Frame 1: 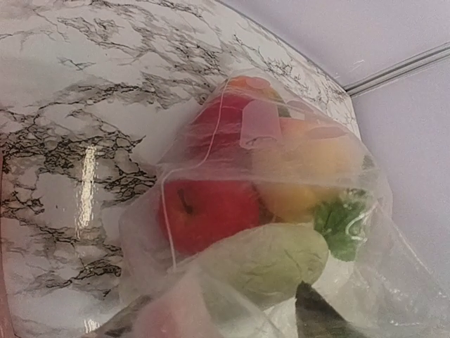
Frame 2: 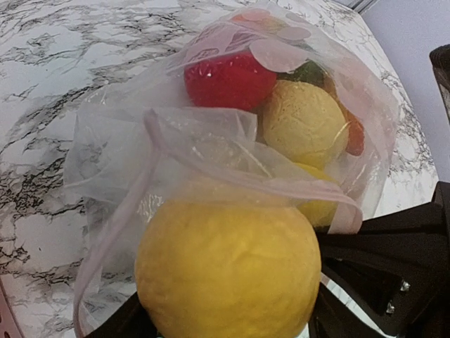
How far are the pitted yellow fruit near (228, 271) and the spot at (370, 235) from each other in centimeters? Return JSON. {"estimate_cm": 8.3}
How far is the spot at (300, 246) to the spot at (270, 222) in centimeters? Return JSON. {"estimate_cm": 1.3}
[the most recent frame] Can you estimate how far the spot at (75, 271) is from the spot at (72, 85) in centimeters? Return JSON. {"estimate_cm": 14.9}
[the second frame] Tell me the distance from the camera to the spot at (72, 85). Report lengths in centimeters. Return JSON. {"estimate_cm": 16.3}
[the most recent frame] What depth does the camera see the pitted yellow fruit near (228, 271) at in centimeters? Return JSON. {"estimate_cm": 6.0}
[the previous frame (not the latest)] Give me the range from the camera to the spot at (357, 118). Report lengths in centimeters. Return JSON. {"estimate_cm": 65.6}
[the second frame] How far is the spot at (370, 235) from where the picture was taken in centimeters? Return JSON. {"estimate_cm": 10.2}
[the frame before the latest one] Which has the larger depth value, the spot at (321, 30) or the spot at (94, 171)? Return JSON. {"estimate": "spot at (321, 30)"}
